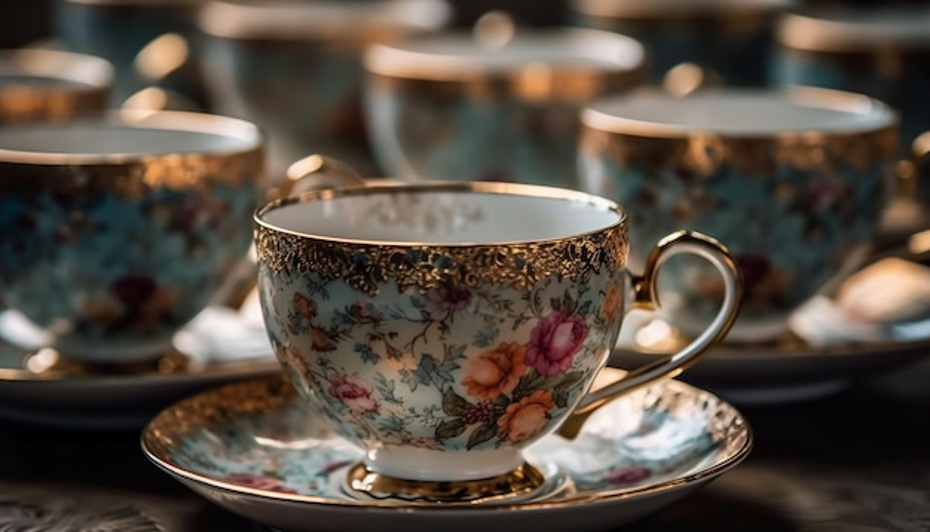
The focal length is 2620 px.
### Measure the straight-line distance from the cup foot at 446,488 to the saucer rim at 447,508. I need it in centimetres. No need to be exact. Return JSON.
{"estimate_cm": 3}

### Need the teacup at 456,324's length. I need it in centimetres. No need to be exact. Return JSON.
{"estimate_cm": 11}

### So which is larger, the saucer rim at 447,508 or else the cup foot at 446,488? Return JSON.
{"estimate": "saucer rim"}

